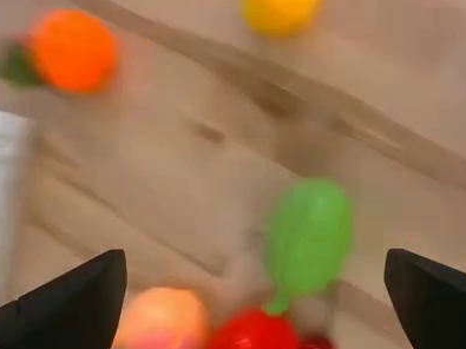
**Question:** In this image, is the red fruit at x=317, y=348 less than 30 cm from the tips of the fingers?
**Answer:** yes

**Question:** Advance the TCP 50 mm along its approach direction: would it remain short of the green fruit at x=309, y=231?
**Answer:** yes

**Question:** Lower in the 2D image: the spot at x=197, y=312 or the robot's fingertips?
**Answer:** The spot at x=197, y=312

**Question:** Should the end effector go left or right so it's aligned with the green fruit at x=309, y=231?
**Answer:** Right!

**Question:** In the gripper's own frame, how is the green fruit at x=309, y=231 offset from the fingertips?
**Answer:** 3.1 cm right, 3.3 cm down and 9.1 cm forward

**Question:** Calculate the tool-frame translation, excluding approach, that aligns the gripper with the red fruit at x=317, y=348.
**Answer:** 4.3 cm right and 11.2 cm down

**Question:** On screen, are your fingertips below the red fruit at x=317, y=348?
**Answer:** No

